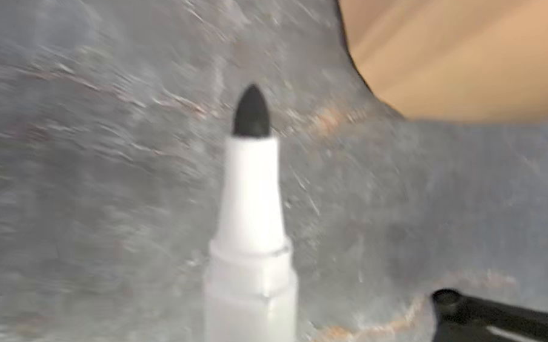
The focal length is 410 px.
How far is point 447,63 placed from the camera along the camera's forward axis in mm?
168

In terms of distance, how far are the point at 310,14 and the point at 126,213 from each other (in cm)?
12.5

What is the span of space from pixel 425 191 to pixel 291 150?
0.317 feet

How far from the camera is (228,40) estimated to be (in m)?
0.178

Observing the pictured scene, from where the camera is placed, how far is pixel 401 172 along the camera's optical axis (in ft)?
0.773

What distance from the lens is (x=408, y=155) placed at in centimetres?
23.9

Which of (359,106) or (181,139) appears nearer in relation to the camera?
(181,139)

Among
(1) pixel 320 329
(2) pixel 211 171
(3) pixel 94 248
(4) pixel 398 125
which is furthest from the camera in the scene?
(4) pixel 398 125

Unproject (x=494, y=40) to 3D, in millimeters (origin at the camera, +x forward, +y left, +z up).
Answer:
(148, -75, 42)

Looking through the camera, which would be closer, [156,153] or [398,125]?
[156,153]

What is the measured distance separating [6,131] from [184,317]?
0.093 meters

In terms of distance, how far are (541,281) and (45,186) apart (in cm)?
33.1

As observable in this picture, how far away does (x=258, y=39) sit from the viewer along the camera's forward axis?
0.186m

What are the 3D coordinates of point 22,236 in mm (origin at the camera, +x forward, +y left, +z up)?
(132, 86, -21)

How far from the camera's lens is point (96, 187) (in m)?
0.146

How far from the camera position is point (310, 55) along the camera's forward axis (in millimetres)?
203

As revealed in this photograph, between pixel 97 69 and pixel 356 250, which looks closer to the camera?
pixel 97 69

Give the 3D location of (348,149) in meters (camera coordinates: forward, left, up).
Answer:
(0.215, -0.037, 0.010)

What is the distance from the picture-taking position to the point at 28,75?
0.134m

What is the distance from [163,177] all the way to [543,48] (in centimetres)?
13.7

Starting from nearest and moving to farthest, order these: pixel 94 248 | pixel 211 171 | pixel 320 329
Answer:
pixel 94 248
pixel 211 171
pixel 320 329

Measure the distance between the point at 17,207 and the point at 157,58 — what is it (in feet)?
0.240

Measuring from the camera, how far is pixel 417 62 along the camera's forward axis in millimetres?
179
